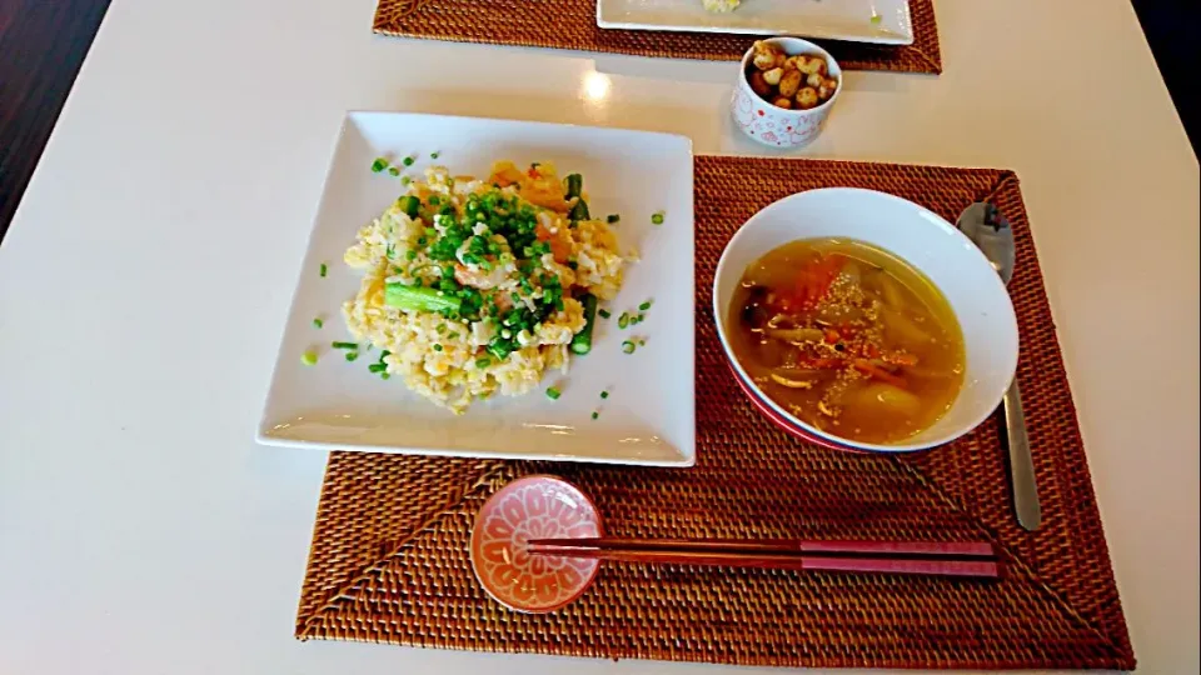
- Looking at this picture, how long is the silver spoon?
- 183 millimeters.
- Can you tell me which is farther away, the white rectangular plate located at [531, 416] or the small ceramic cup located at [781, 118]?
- The small ceramic cup.
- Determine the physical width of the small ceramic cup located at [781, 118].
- 72 millimeters.
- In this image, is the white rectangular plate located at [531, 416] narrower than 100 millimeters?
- No.
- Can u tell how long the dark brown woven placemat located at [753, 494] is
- 400 millimeters.
